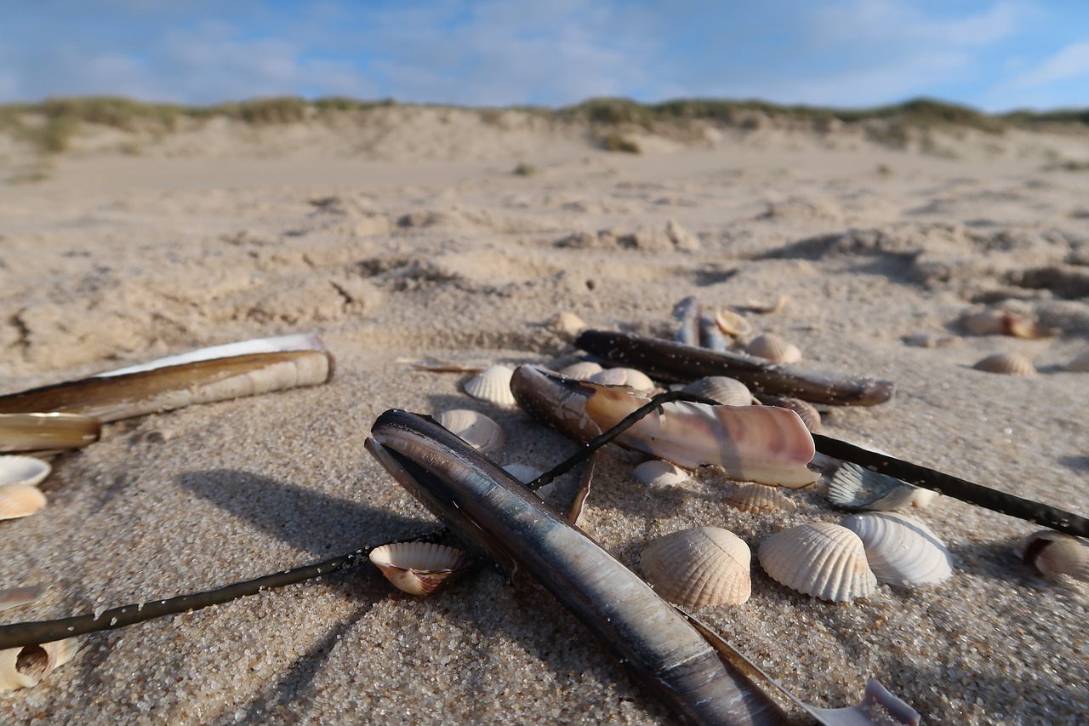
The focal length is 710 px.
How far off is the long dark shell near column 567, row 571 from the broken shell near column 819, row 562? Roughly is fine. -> around 7 centimeters
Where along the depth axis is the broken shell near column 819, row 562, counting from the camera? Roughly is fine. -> around 17 centimeters
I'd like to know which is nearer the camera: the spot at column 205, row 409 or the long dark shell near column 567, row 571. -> the long dark shell near column 567, row 571
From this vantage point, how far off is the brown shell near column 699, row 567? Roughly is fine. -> around 17 centimeters
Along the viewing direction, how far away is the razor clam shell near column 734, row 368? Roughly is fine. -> around 25 centimeters
